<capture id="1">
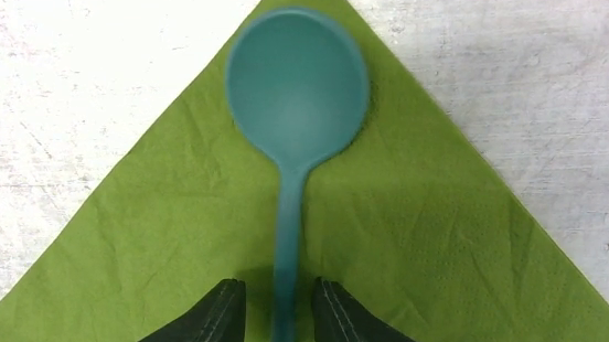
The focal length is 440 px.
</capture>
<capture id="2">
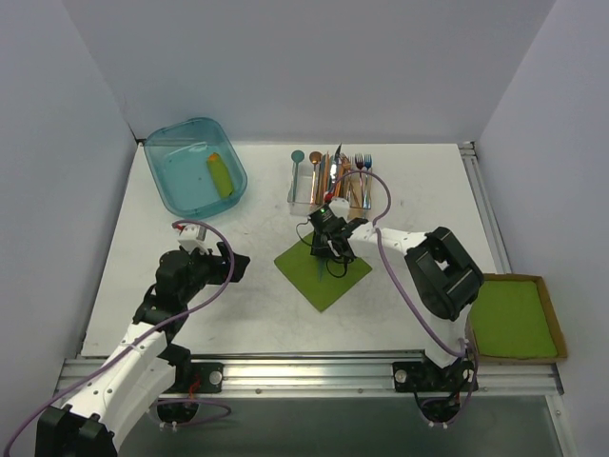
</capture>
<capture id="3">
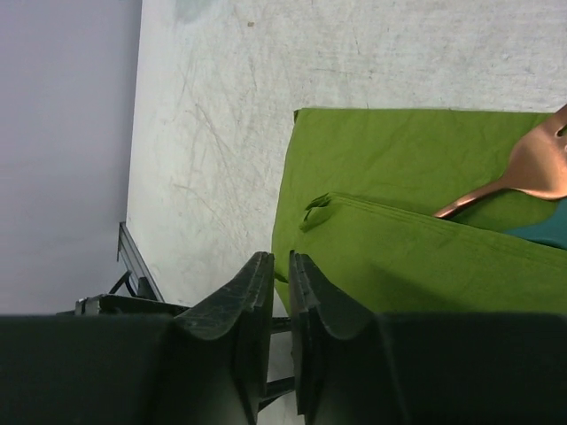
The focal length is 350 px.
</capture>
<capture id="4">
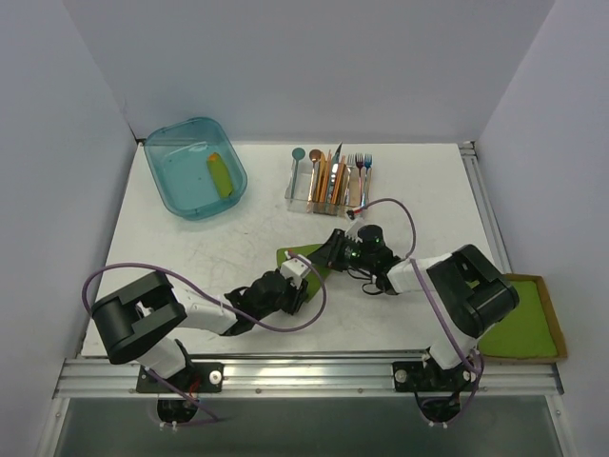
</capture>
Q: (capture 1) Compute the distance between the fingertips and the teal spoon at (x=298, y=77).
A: 6.8 cm
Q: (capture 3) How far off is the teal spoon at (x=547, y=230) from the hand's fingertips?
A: 9.9 cm
